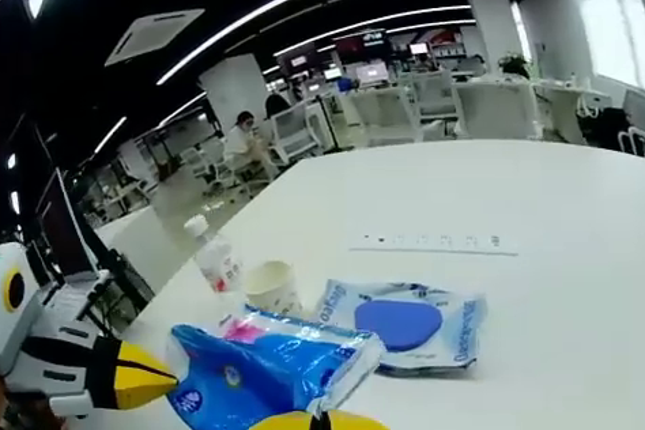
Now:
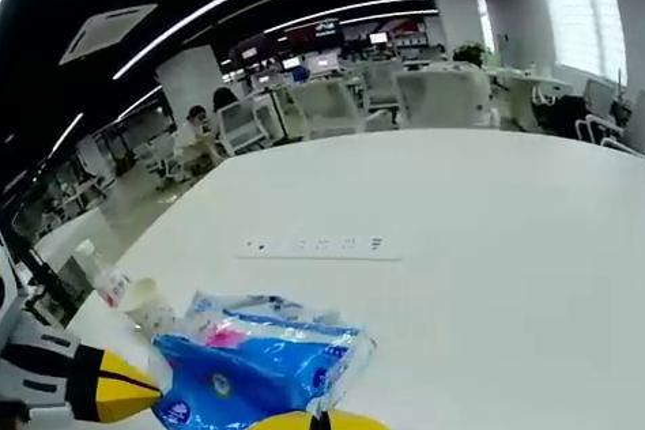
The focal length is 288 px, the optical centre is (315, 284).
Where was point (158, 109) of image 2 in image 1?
[201, 116]
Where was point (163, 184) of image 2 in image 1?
[211, 189]
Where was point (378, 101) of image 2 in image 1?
[432, 112]
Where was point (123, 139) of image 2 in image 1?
[165, 145]
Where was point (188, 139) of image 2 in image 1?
[237, 145]
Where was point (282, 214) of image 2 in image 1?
[391, 211]
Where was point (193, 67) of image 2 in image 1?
[237, 75]
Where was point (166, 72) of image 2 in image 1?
[210, 79]
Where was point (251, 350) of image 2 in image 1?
moved
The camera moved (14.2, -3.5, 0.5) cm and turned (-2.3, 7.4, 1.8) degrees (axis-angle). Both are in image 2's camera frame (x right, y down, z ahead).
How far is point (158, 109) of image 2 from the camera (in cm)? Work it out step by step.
Same point in image 1: (201, 116)
Lens distortion: too large to triangulate
Depth ≈ 433.8 cm
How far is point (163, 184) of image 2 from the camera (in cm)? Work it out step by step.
Same point in image 1: (211, 189)
Lens distortion: too large to triangulate
Depth ≈ 405.7 cm
